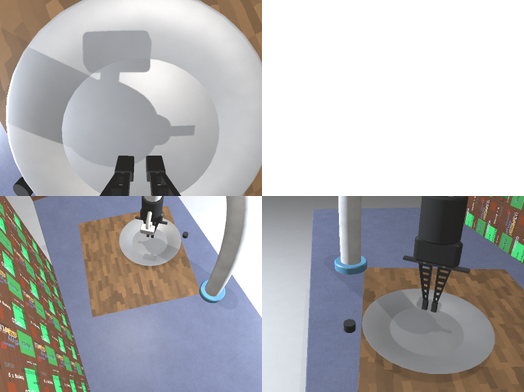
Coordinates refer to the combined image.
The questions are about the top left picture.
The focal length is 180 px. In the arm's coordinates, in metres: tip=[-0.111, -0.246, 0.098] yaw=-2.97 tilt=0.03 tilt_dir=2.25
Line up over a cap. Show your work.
Cap: pixel (22, 188)
Going straight down, the gripper lands at: (138, 136)
Offset right in the image: about -0.130 m
Offset up in the image: about -0.066 m
Image right, in the arm's axes = (cos(yaw), sin(yaw)) = (cos(-2.97), sin(-2.97)) = (-0.985, -0.171)
Image up, in the arm's axes = (-sin(yaw), cos(yaw)) = (0.171, -0.985)
Move = offset right * image right + offset up * image up = -0.130 * (-0.985, -0.171) + (-0.066) * (0.171, -0.985) = (0.117, 0.087) m
Target = tip + move = (-0.111, -0.246) + (0.117, 0.087) = (0.006, -0.159) m
Length of the move = sqrt(0.117^2 + 0.087^2) = 0.146 m
Lined up before moving (within 0.02 m)? 0.146 >= 0.02, so no
